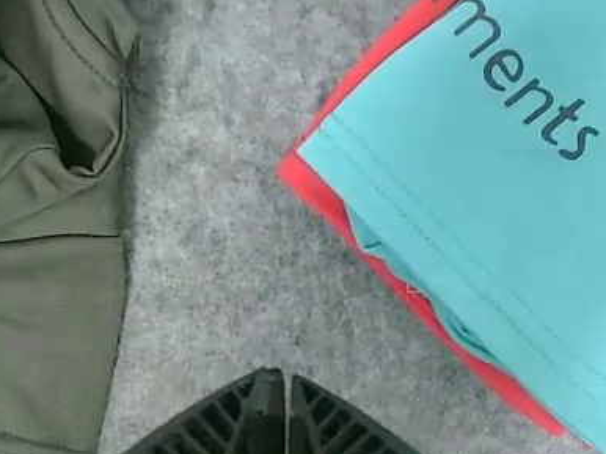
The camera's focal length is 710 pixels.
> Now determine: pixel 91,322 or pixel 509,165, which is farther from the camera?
pixel 91,322
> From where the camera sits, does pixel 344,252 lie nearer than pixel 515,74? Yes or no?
no
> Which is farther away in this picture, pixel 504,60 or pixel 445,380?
pixel 445,380
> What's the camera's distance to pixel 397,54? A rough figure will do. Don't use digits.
two hundred twenty-nine millimetres
